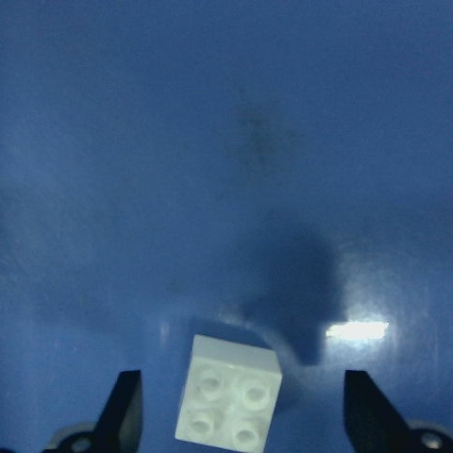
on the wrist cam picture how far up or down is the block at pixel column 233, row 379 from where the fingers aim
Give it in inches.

0.1 inches up

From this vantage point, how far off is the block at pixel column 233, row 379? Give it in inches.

around 6.2 inches

